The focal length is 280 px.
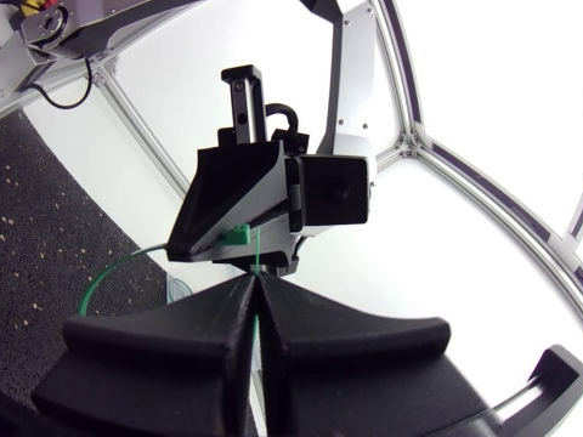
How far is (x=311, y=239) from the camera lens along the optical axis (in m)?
0.866

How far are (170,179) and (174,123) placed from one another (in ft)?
0.511

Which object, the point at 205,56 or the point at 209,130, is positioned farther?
the point at 209,130

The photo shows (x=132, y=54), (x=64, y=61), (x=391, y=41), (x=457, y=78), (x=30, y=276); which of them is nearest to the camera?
(x=30, y=276)

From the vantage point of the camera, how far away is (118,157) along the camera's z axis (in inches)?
18.55

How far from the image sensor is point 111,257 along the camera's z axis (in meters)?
0.307

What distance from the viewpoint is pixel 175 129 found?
0.664 metres

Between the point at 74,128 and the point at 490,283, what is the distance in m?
0.939

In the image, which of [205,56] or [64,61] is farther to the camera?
[205,56]

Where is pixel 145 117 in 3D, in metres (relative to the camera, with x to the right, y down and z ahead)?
(-0.376, -0.264, 0.611)

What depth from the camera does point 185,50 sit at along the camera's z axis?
548 mm

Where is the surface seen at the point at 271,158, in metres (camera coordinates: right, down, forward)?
(-0.011, -0.035, 0.157)

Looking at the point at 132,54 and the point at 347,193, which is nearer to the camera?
the point at 347,193

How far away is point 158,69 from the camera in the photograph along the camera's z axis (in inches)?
21.74

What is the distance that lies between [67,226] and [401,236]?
0.766 meters

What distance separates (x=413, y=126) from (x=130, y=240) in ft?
3.052

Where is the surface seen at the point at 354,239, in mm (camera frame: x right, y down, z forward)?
(186, 64, 807)

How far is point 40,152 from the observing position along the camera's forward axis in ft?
0.760

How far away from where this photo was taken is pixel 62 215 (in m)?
0.242

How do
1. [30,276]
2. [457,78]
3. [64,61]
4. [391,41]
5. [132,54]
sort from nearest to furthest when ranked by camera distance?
[30,276], [64,61], [132,54], [457,78], [391,41]

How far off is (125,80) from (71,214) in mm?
458

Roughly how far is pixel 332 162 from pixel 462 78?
651 mm

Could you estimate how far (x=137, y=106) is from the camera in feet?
1.922
